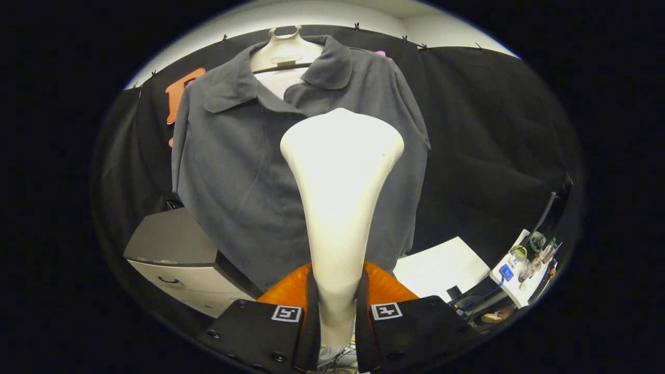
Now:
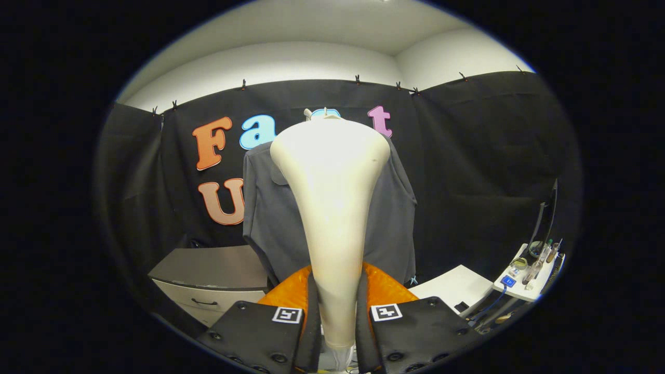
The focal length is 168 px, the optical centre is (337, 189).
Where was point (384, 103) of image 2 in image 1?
[386, 49]
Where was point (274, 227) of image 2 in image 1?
[207, 178]
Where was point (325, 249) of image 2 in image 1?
moved
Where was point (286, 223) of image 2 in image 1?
[221, 170]
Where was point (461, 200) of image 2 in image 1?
[467, 163]
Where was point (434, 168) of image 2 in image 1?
[439, 123]
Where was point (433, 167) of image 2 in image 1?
[438, 121]
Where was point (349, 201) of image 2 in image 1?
moved
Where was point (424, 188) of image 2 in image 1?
hidden
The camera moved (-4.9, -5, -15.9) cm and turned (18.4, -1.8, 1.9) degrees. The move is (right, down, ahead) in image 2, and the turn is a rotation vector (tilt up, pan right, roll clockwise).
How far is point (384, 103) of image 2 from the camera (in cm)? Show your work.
Same point in image 1: (386, 49)
Lens distortion: too large to triangulate
Estimated depth ≈ 116.1 cm
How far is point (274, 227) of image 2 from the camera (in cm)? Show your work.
Same point in image 1: (207, 178)
Lens distortion: too large to triangulate
Estimated depth ≈ 35.9 cm
